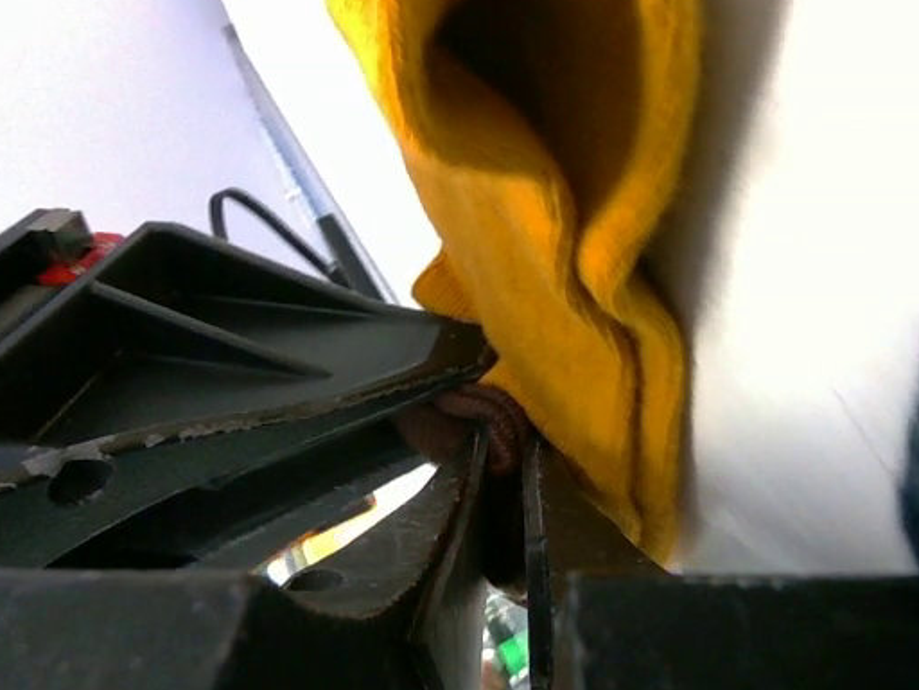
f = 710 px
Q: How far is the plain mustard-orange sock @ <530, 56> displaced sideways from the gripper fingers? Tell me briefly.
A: Looks like 0.2 in to the right.
